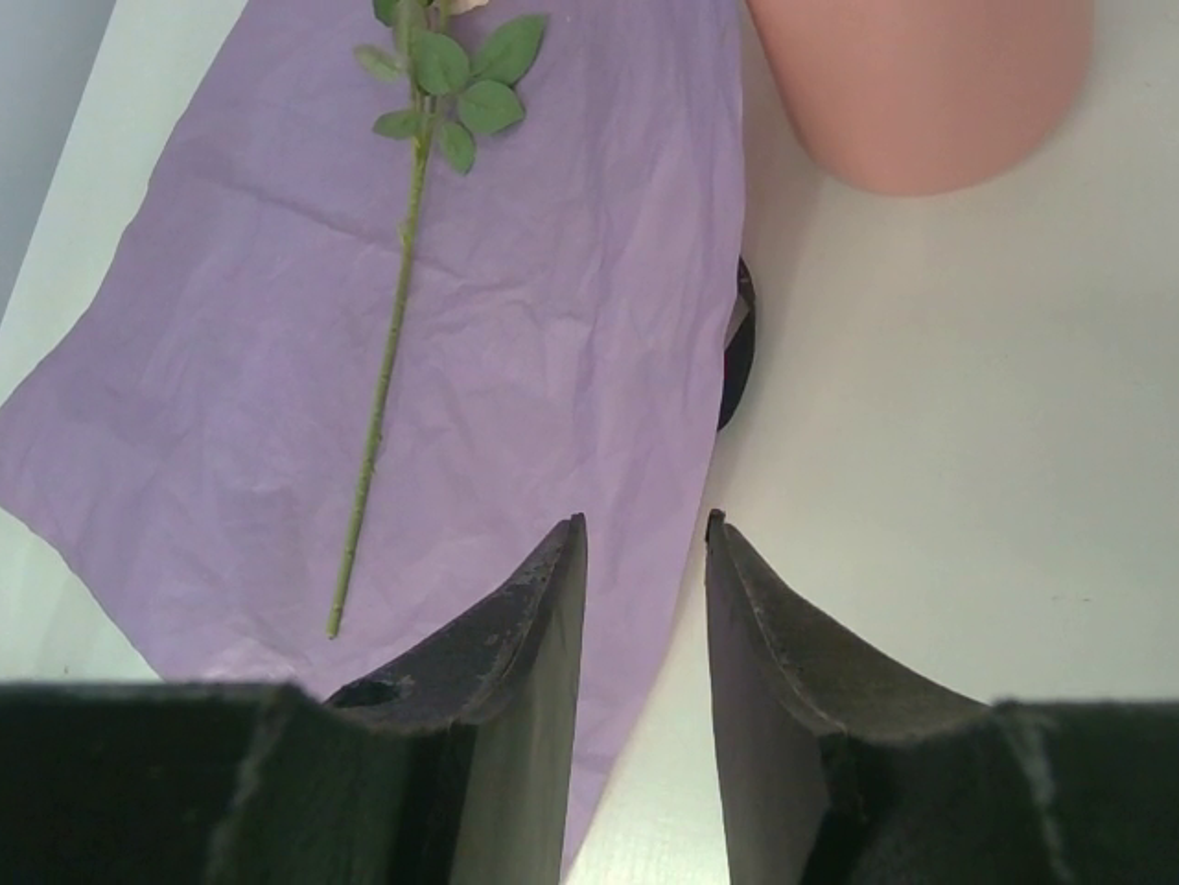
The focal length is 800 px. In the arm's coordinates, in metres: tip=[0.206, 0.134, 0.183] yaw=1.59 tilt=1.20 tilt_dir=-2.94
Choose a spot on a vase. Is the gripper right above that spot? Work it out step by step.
Vase: at (925, 83)
Spot straight below the gripper: (844, 597)
Gap right in the picture ≈ 0.053 m
Gap up in the picture ≈ 0.166 m
Picture right, in the arm's axes = (cos(yaw), sin(yaw)) = (cos(1.59), sin(1.59)) = (-0.019, 1.000)
Picture up, in the arm's axes = (-sin(yaw), cos(yaw)) = (-1.000, -0.019)
Move = gap right × picture right + gap up × picture up = 0.053 × (-0.019, 1.000) + 0.166 × (-1.000, -0.019) = (-0.167, 0.050) m
New position = tip + move = (0.206, 0.134) + (-0.167, 0.050) = (0.039, 0.184) m
Length of the move = √((-0.167)² + 0.050²) = 0.174 m
Lined up (within 0.02 m)? 0.174 ≥ 0.02, so no
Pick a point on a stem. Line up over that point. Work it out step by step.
Stem: at (420, 102)
Spot straight below the gripper: (844, 597)
Gap right in the picture ≈ -0.225 m
Gap up in the picture ≈ 0.293 m
Picture right, in the arm's axes = (cos(yaw), sin(yaw)) = (cos(1.59), sin(1.59)) = (-0.019, 1.000)
Picture up, in the arm's axes = (-sin(yaw), cos(yaw)) = (-1.000, -0.019)
Move = gap right × picture right + gap up × picture up = -0.225 × (-0.019, 1.000) + 0.293 × (-1.000, -0.019) = (-0.289, -0.231) m
New position = tip + move = (0.206, 0.134) + (-0.289, -0.231) = (-0.083, -0.097) m
Length of the move = √((-0.289)² + (-0.231)²) = 0.370 m
Lined up before the move (within 0.02 m)? 0.370 ≥ 0.02, so no
